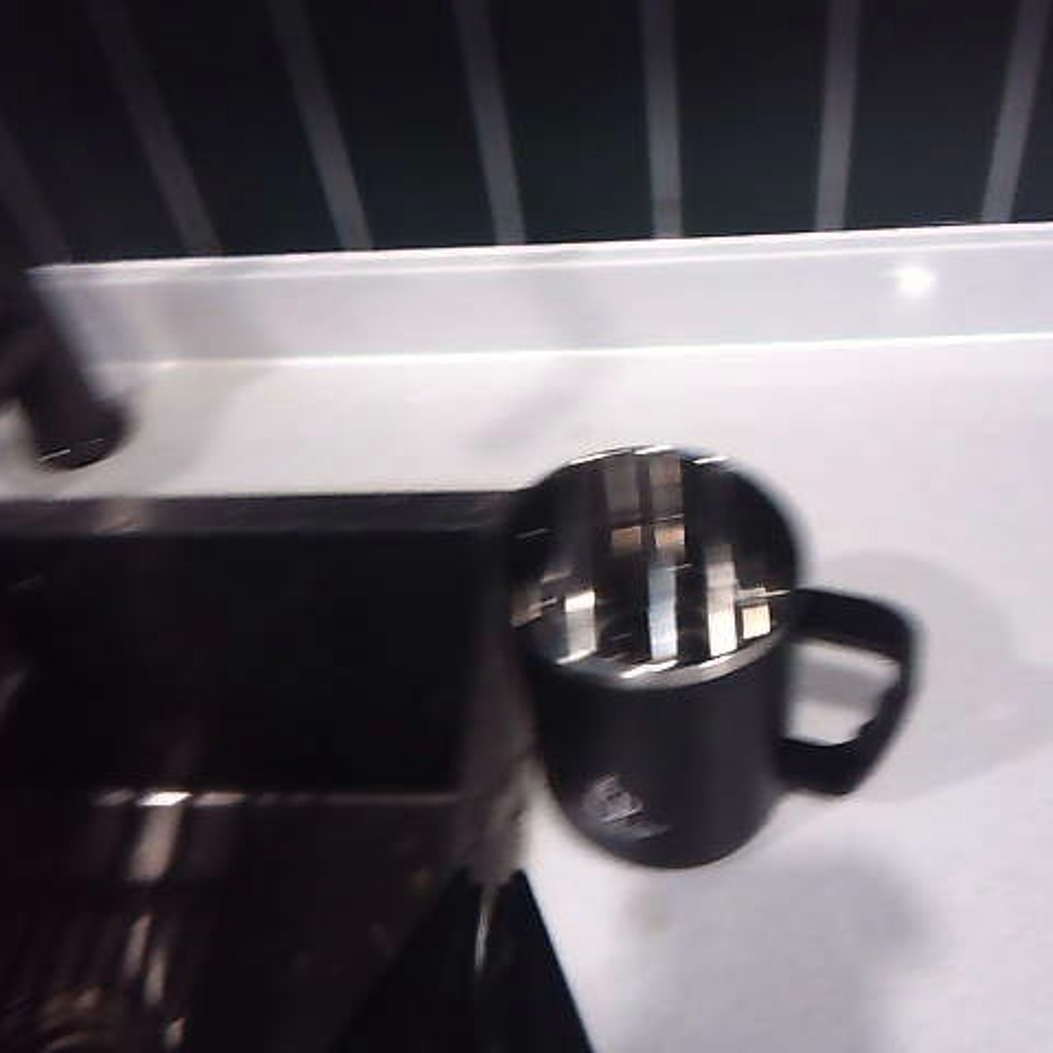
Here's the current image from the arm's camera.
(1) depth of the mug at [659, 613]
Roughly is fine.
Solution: The depth is 11 in.
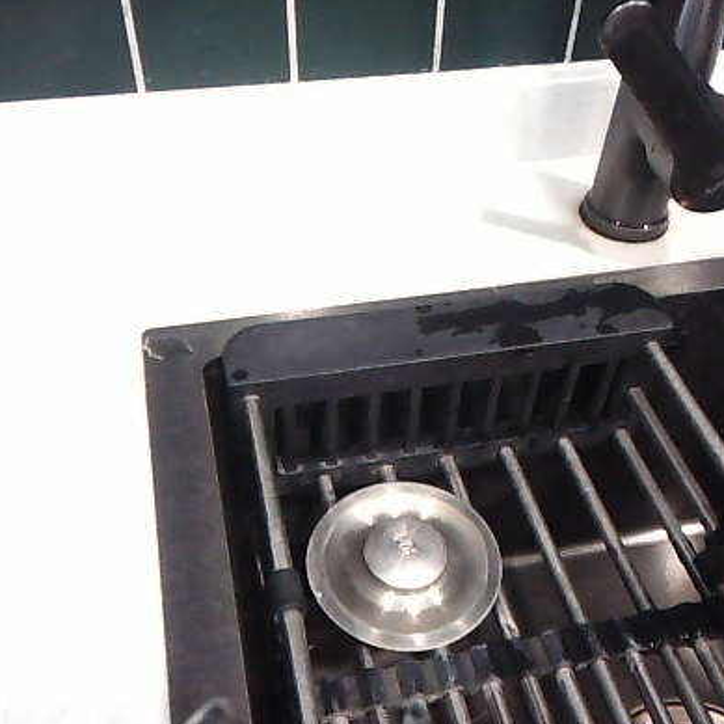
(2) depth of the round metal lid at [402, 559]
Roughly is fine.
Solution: The depth is 14 in.
